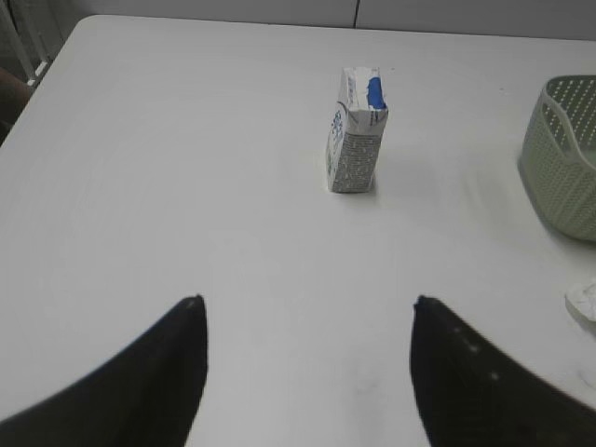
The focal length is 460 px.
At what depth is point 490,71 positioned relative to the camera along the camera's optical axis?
633 mm

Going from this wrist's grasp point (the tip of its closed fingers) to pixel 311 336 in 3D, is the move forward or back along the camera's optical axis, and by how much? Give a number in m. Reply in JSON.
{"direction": "forward", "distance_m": 0.244}

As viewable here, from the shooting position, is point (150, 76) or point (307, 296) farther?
point (150, 76)

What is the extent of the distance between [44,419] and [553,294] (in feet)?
1.41

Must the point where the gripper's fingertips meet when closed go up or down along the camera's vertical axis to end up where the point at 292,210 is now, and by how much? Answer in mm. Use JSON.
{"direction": "up", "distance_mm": 32}

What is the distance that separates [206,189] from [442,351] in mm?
384

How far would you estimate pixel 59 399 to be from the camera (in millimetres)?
73

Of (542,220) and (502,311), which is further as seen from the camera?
(542,220)

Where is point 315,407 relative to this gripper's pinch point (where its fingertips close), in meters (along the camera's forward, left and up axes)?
(0.210, -0.008, -0.109)

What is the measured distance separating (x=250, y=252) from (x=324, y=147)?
0.534 ft

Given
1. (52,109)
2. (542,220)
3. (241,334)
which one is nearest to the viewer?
(241,334)

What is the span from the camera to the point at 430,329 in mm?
102

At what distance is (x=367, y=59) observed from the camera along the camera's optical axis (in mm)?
631

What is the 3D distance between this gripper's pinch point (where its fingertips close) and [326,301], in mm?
269

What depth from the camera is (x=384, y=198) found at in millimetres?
466

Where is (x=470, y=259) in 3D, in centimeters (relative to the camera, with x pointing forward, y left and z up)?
(42.4, -15.7, -4.5)

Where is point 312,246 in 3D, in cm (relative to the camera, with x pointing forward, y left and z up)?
(42.1, -1.1, -3.3)

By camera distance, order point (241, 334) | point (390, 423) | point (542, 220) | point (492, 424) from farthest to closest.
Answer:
point (542, 220)
point (241, 334)
point (390, 423)
point (492, 424)

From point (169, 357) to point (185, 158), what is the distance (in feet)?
1.34

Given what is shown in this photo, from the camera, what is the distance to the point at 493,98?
592mm

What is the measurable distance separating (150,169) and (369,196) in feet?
0.74

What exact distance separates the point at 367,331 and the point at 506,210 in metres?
0.21

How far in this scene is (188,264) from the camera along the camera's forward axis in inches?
15.68

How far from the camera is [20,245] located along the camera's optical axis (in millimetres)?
398

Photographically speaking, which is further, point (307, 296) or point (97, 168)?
point (97, 168)

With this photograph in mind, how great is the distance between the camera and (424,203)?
1.528 feet

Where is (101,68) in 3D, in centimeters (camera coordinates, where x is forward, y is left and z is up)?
(57.0, 24.6, 17.6)
